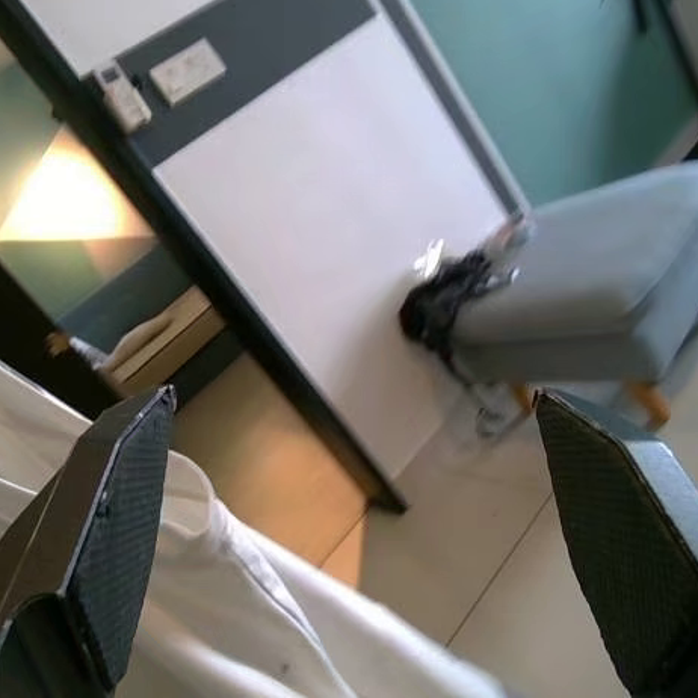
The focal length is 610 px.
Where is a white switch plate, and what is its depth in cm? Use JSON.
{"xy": [185, 71], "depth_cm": 120.5}
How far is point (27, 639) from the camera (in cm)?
6.5
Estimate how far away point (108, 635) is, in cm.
7.6
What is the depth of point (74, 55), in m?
1.124
